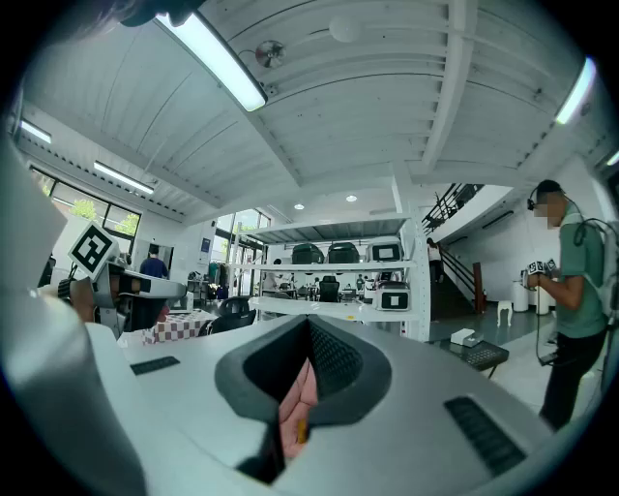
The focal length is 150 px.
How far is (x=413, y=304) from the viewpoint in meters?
1.15

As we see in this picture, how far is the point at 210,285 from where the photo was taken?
13.648 ft

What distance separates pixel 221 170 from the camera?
2.00 m

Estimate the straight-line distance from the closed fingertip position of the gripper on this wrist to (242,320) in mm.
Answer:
1271

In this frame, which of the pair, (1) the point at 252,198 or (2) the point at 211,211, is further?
(2) the point at 211,211

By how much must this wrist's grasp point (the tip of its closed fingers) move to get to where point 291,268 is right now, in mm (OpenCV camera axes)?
(-176, 177, 1269)

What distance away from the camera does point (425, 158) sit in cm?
148.6

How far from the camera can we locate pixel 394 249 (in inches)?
46.14

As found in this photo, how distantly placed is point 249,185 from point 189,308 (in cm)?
218.2

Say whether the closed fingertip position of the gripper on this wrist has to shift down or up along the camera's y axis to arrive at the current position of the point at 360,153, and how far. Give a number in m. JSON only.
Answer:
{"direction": "up", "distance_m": 1.276}

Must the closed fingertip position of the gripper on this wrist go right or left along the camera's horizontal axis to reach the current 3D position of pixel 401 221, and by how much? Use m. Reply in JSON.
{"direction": "right", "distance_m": 0.897}

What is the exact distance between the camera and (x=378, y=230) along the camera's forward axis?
154.5 centimetres

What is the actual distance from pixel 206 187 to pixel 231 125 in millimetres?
1626

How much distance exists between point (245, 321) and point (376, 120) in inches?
93.81

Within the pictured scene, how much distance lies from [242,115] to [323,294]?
3.57m

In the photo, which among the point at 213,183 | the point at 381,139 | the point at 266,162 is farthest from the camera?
the point at 213,183

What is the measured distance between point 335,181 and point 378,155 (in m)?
0.72

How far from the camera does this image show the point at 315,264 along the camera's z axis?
51.40 inches

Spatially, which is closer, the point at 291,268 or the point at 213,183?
the point at 291,268

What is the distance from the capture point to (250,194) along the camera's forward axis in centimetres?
261.7

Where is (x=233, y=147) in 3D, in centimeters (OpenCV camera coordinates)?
(-103.0, -129.6, 160.3)

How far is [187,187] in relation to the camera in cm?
216.2

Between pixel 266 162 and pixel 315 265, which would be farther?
pixel 266 162

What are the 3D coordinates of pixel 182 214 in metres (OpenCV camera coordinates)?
(-3.860, -0.908, 3.501)

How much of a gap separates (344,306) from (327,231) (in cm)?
85.7

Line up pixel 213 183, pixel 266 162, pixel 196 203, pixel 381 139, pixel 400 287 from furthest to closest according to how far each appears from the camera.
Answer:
pixel 196 203, pixel 213 183, pixel 266 162, pixel 381 139, pixel 400 287

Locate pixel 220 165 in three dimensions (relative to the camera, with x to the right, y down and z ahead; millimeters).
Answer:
(-1408, -1236, 1885)
